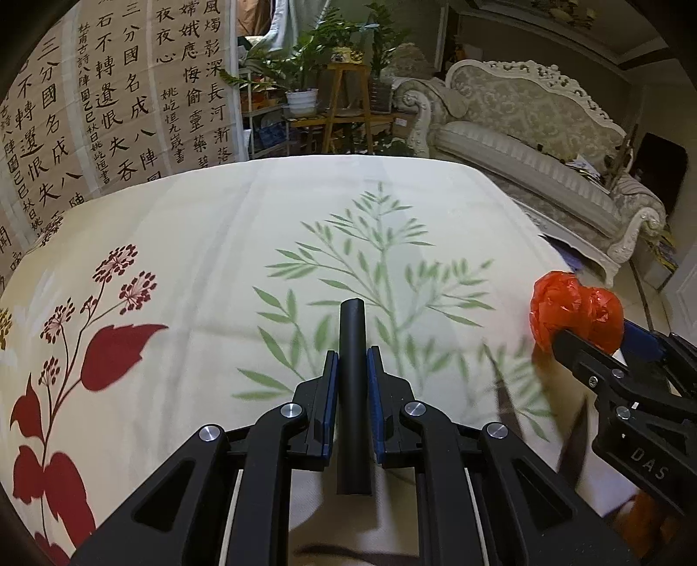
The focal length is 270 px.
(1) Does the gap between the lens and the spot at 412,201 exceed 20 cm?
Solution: yes
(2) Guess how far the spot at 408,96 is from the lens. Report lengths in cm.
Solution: 128.1 cm
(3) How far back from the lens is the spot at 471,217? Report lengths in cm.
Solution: 24.6 cm
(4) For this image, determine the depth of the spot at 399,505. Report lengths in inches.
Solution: 3.6 in
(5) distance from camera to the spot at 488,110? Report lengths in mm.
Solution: 1469 mm
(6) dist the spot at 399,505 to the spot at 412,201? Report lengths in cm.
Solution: 25.4 cm
